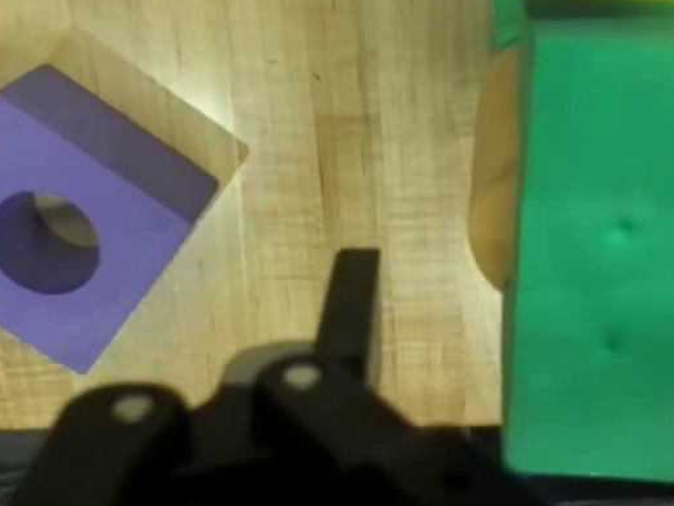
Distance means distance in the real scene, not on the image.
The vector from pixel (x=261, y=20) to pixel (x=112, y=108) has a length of 2.5 inches.
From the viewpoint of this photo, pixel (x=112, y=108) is 13.7 inches away.
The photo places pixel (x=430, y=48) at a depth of 12.7 inches.
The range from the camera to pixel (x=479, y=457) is 3.7 inches.
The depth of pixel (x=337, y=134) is 13.5 inches.
